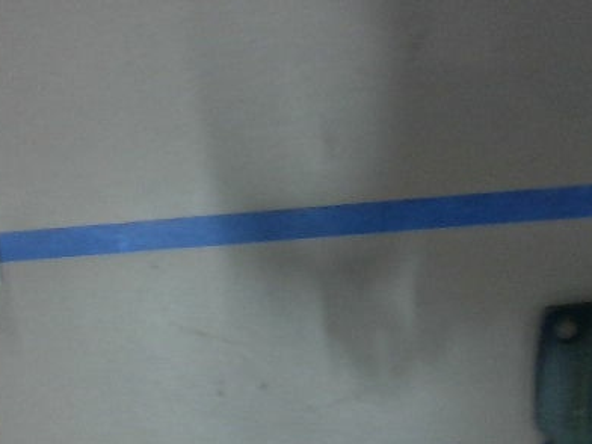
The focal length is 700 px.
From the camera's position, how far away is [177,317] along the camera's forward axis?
0.226m

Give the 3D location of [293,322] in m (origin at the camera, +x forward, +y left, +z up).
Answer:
(0.223, 0.001, -0.032)

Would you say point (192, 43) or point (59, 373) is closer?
point (192, 43)

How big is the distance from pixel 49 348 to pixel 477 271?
14.2 centimetres

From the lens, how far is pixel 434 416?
0.736 ft

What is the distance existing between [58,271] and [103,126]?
0.163ft

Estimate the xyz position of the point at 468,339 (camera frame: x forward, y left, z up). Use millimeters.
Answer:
(219, -54, -37)

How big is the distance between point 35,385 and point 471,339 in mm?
146

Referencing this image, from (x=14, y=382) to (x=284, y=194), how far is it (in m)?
0.114

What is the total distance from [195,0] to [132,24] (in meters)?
0.020

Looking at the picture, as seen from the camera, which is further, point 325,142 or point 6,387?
point 6,387

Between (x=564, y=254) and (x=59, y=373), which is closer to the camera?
(x=564, y=254)

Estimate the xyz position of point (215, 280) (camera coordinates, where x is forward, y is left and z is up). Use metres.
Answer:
(0.223, 0.026, -0.019)

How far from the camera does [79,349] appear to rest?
0.231 metres

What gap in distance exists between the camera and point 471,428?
224 mm

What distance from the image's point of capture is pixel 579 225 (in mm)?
210

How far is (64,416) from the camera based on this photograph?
0.775ft

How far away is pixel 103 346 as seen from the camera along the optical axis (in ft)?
0.756

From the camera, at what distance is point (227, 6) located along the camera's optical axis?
208 mm

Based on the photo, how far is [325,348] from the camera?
0.224 metres

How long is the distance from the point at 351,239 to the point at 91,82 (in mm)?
92
